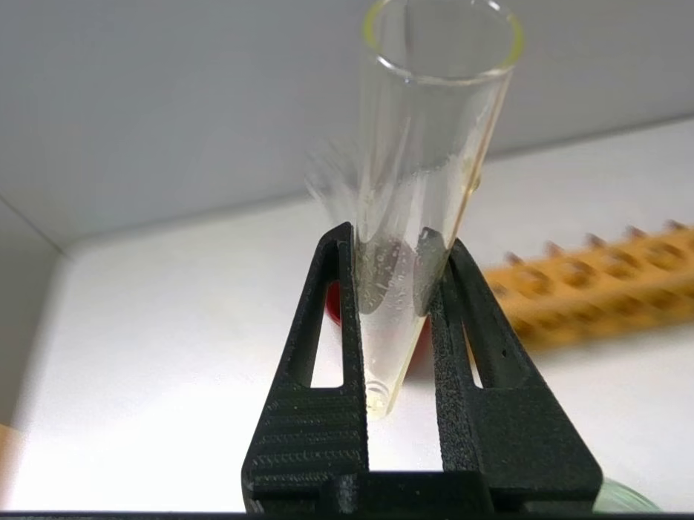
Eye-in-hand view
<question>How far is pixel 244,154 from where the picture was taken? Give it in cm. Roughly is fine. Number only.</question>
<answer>47</answer>
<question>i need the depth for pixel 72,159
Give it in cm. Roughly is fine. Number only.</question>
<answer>45</answer>
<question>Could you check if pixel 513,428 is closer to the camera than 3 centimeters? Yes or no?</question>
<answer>No.</answer>
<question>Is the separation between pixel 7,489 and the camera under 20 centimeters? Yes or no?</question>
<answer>No.</answer>
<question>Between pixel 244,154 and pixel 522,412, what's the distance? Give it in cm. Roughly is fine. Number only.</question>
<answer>43</answer>
